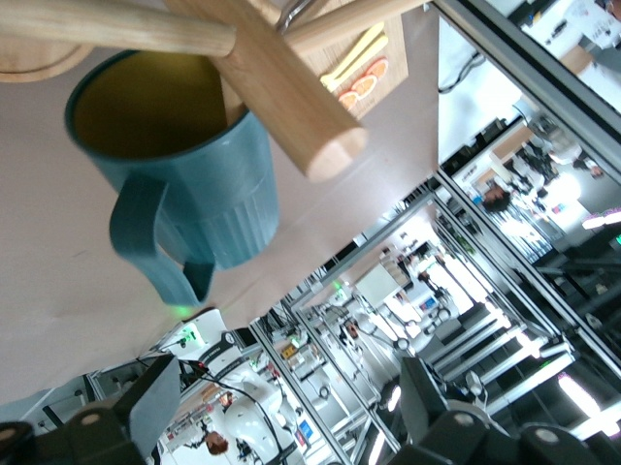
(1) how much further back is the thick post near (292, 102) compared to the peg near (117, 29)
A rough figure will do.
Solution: roughly 27 mm
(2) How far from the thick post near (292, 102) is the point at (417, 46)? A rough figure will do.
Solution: roughly 696 mm
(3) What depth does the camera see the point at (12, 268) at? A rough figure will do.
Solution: roughly 500 mm
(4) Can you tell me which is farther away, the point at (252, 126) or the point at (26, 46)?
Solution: the point at (26, 46)
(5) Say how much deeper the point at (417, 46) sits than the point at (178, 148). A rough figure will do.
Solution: roughly 520 mm
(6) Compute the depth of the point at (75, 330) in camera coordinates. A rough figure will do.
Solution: roughly 757 mm
